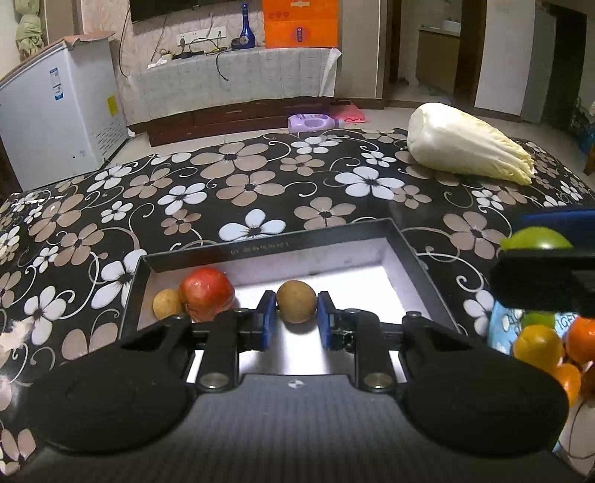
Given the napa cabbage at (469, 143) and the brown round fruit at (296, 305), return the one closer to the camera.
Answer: brown round fruit
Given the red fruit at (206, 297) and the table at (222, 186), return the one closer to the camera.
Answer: red fruit
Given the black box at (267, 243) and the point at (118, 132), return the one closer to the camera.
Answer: black box at (267, 243)
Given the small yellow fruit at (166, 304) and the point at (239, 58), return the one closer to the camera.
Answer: small yellow fruit at (166, 304)
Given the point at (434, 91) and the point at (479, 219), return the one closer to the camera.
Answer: point at (479, 219)
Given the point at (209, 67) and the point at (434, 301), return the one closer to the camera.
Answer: point at (434, 301)
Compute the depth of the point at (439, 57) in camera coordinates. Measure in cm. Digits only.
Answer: 230.5
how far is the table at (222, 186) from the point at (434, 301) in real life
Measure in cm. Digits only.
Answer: 24.5
